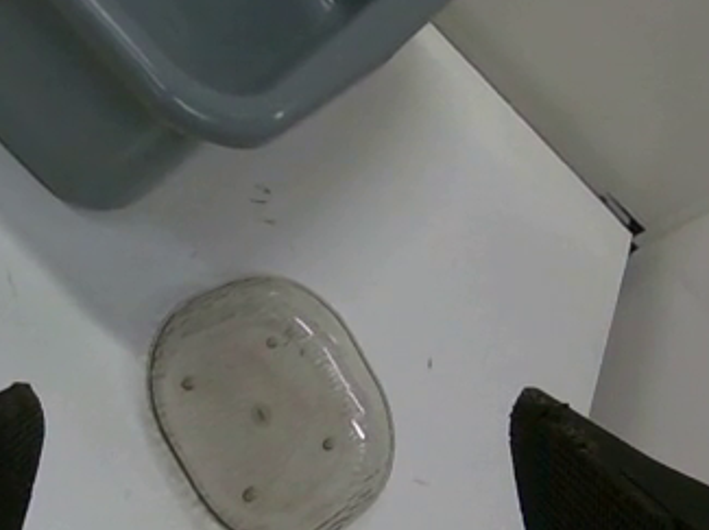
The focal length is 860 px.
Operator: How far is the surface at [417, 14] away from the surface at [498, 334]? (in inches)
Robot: 10in
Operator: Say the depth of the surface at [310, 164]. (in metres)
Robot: 0.57m
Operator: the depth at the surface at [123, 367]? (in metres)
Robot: 0.42m
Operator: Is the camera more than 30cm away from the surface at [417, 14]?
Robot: yes
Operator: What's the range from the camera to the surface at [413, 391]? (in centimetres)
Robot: 54cm
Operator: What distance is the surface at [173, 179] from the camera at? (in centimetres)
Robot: 49cm
